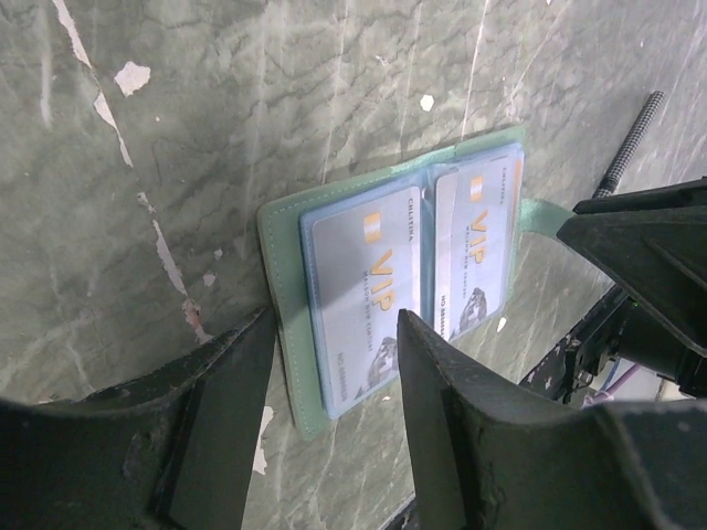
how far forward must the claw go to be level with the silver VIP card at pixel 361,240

3.0 cm.

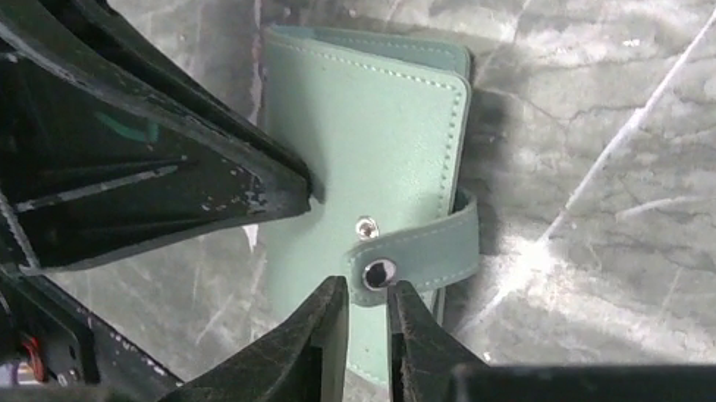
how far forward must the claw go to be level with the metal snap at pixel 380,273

0.6 cm.

